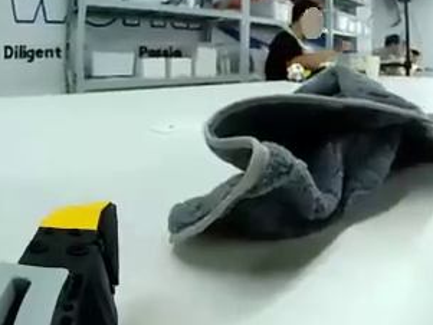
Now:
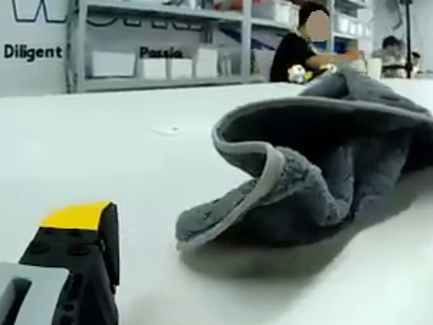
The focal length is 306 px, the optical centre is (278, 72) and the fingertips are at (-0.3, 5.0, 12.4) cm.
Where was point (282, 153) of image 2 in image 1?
[267, 147]
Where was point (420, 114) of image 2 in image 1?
[410, 111]
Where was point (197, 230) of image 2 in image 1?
[188, 222]
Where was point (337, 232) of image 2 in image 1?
[326, 226]
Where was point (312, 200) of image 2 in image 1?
[297, 194]
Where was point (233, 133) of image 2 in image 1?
[225, 128]
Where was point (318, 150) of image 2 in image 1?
[307, 146]
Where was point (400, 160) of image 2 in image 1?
[389, 156]
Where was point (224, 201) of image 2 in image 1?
[213, 195]
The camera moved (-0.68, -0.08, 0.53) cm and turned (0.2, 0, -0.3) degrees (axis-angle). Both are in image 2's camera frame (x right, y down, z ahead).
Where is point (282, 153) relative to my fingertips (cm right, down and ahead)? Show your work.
Match in image 1: (267, 147)
Lens distortion: small
Without the rotation = (267, 147) rotated by (-0.2, 0, 0.3) degrees = (267, 148)
Parallax in x = 267 - 282 = -15 px
Pixels from centre = 267 - 278 = -11 px
Depth = (focal length × move right - pixels from centre × move ahead) / parallax = (306 × (-0.68) - (-11) × 0.53) / (-15) = (-208.08 - (-5.83)) / (-15) = -202.25 / (-15) = 13.5 cm
Right of the camera = (x - centre x) × depth / focal length = (282 - 278) × 13.5 / 306 = 0.2 cm
Down from the camera = (y - centre y) × depth / focal length = (153 - 72) × 13.5 / 306 = 3.6 cm
From the fingertips = (right, down, depth) - fingertips = (0.2, 3.6, 13.5) - (-0.3, 5.0, 12.4) = (0.5, -1.4, 1.1) cm
Would the fingertips close on that exact spot? maybe
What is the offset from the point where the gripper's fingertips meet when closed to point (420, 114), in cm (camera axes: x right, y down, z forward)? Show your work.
Match in image 1: (410, 111)
Lens distortion: too large to triangulate
Depth ≈ 21.7 cm
Right of the camera ≈ 11.0 cm
Down from the camera ≈ 3.2 cm
From the fingertips = (right, down, depth) - fingertips = (11.0, 3.2, 21.7) - (-0.3, 5.0, 12.4) = (11.3, -1.8, 9.3) cm
Would the fingertips close on that exact spot? no
